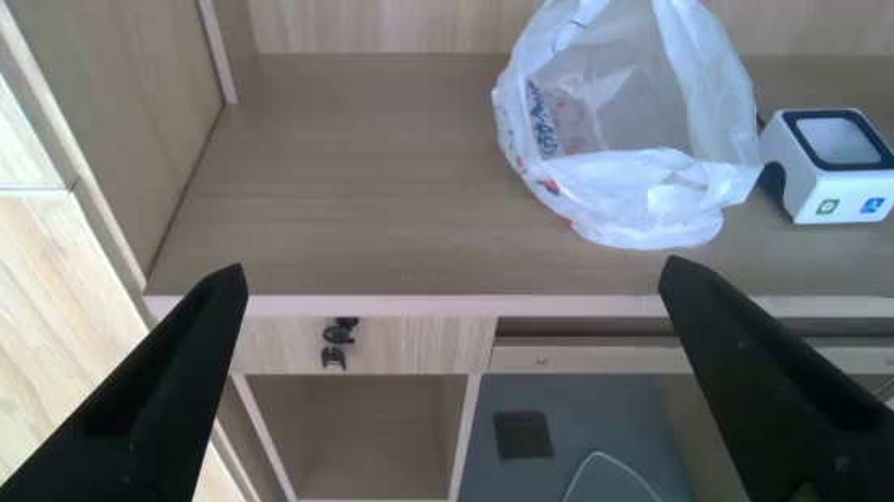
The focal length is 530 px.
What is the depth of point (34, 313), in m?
0.483
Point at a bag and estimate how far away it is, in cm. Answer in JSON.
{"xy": [625, 114], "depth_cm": 62.0}
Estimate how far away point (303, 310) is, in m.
0.472
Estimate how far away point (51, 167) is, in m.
0.368
